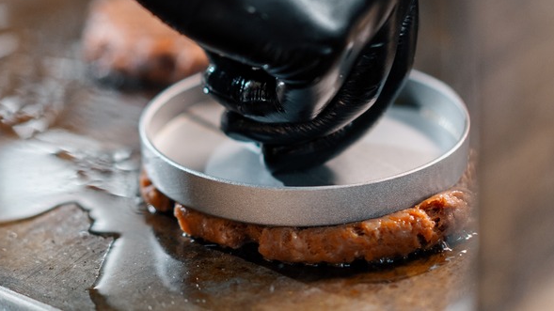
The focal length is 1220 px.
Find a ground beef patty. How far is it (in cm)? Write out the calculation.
Position in the image: (335, 238)
Endpoints: (149, 204), (465, 226)
Size in the image = sqrt((465 - 149)**2 + (226 - 204)**2) = 317 px
Physical size ~ 10.6 cm
Depth = focal length * physical size / size in the image = 1220 * 10.6 / 317 = 40.8 cm
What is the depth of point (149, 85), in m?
0.57
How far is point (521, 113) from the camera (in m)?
0.44
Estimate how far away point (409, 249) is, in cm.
41.1
